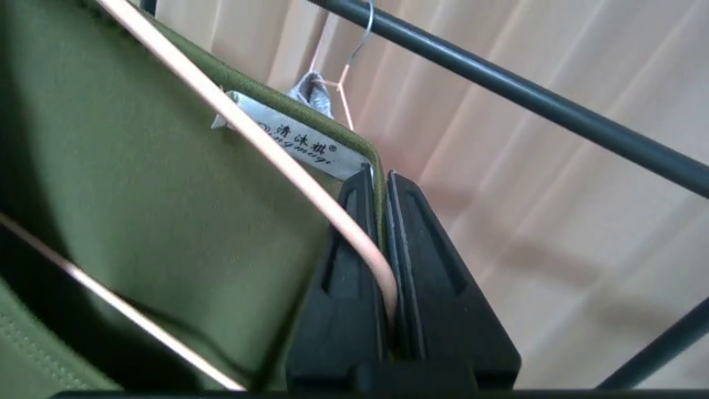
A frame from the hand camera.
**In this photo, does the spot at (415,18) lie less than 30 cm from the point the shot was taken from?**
no

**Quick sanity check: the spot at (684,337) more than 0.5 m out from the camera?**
no

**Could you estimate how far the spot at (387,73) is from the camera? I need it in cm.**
roughly 62.8 cm

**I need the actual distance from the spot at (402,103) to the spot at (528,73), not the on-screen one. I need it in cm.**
roughly 20.4 cm

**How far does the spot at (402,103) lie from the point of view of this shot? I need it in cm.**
roughly 64.1 cm

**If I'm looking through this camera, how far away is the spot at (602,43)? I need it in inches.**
roughly 19.7 in

